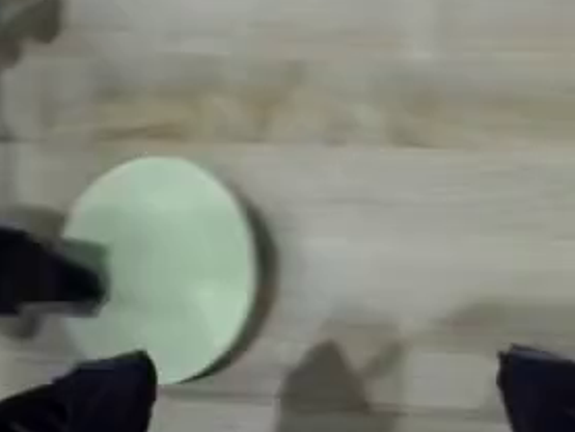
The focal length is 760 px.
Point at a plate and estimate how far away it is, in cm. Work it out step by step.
Location: (169, 264)
Edge pixels: (158, 156), (167, 382)
Size in pixels = √((167 - 158)² + (382 - 156)²) = 226 px
Physical size ≈ 11.8 cm
Depth = focal length · physical size / size in pixels = 760 · 11.8 / 226 = 39.7 cm
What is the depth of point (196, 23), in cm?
40.5
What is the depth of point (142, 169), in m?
0.399
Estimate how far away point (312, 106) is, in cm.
39.4
